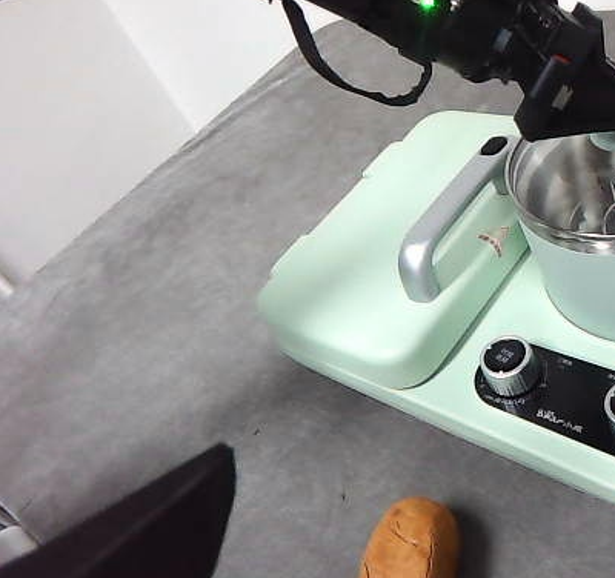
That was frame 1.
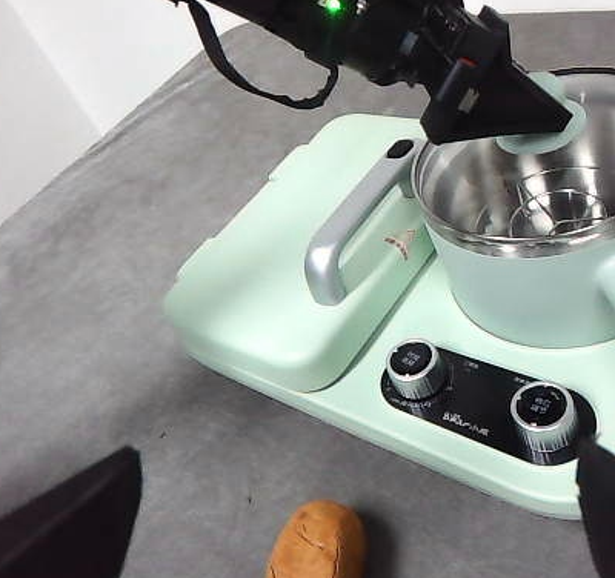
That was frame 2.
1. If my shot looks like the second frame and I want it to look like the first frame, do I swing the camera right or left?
left
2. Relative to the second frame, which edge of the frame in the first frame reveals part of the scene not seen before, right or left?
left
